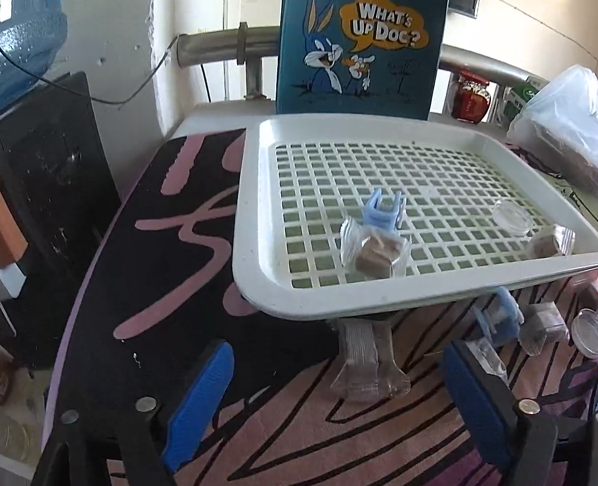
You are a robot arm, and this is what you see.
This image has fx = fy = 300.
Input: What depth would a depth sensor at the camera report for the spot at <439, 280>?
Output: around 13.4 centimeters
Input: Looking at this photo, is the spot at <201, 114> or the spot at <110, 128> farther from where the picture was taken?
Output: the spot at <201, 114>
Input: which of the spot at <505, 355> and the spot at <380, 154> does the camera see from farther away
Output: the spot at <380, 154>
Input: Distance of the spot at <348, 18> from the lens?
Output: around 34.8 centimeters
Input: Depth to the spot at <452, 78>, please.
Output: around 48.7 centimeters
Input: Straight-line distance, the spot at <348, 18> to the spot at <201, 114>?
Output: around 27.1 centimeters
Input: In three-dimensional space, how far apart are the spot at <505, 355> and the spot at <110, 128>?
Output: around 51.6 centimeters
